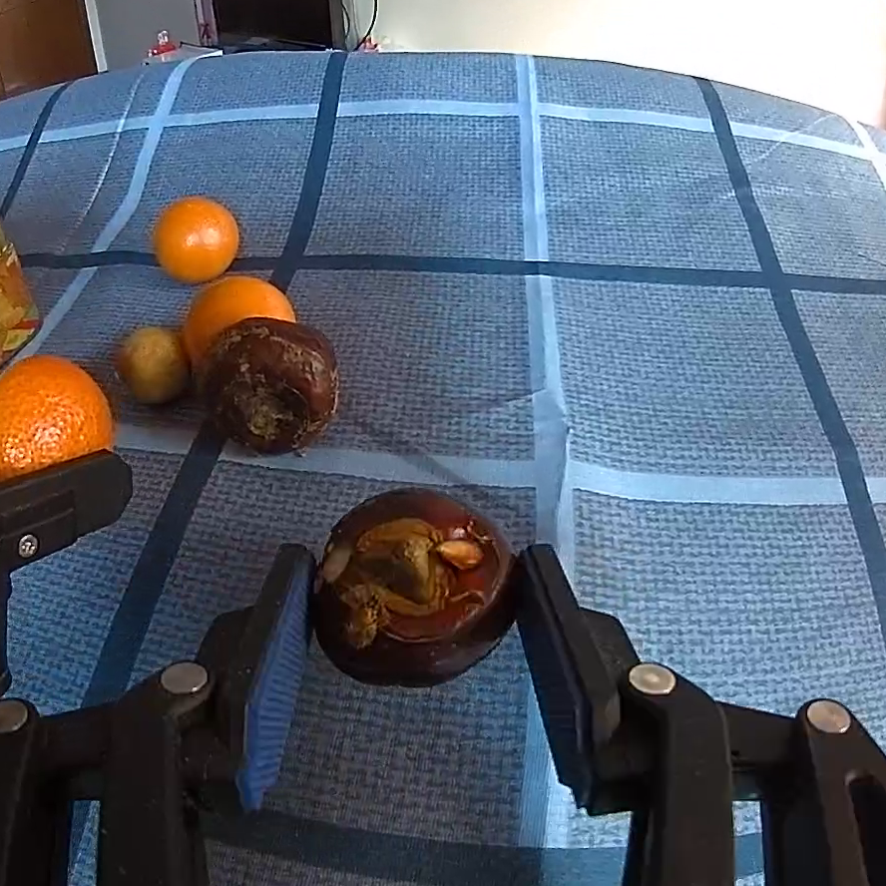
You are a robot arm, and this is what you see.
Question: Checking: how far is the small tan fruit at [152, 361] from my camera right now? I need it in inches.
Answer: About 7.2 inches.

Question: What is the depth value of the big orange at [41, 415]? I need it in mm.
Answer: 128 millimetres from the camera.

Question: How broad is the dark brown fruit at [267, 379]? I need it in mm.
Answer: My estimate is 39 millimetres.

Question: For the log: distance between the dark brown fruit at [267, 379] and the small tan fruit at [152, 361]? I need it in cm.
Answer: About 4.9 centimetres.

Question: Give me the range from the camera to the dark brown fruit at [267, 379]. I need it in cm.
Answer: Roughly 16.2 centimetres.

